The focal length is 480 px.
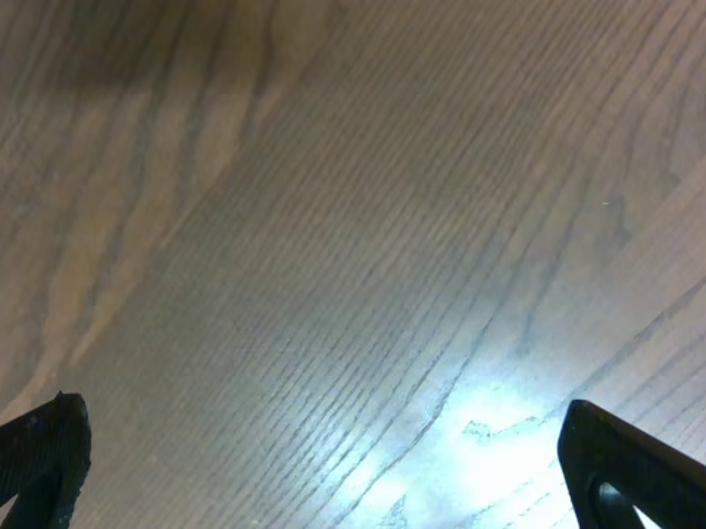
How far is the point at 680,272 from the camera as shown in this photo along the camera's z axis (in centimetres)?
25.6

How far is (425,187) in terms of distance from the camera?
23.6 centimetres

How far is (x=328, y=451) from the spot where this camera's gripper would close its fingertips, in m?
0.172

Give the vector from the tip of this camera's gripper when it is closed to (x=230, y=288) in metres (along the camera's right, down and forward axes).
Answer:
(-0.055, -0.022, 0.141)

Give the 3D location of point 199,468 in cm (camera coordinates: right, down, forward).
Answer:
(-8.2, 10.8, 24.9)

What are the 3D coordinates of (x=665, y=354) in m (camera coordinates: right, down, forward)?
(0.166, 0.048, 0.263)

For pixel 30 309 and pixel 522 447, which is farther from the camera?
pixel 522 447

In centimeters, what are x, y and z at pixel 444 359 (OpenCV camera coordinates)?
(4.7, 4.9, 25.1)

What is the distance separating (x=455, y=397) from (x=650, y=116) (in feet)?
0.560

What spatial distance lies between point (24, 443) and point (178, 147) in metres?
0.175

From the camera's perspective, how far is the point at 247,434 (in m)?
0.248

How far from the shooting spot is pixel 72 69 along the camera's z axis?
213mm

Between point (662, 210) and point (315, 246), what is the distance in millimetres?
177

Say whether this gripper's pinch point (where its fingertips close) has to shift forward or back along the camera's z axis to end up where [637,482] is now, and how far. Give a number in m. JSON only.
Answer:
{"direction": "back", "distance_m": 0.018}

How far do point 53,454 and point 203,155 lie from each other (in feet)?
0.554

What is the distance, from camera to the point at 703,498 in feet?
0.218

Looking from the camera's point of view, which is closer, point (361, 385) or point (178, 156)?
point (178, 156)

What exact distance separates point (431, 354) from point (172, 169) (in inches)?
6.27

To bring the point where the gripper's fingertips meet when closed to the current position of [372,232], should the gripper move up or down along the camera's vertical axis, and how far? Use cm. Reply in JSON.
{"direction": "up", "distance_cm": 5.0}

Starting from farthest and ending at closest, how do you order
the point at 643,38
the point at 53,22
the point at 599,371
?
1. the point at 599,371
2. the point at 643,38
3. the point at 53,22

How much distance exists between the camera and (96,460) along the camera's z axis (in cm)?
24.3

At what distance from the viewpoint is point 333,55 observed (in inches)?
8.76

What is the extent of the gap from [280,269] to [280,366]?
51 millimetres

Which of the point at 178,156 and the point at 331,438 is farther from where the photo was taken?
the point at 331,438

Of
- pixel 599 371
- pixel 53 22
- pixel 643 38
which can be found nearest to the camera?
pixel 53 22

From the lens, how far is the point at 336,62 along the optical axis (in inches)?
8.79

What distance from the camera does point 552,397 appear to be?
10.27 inches
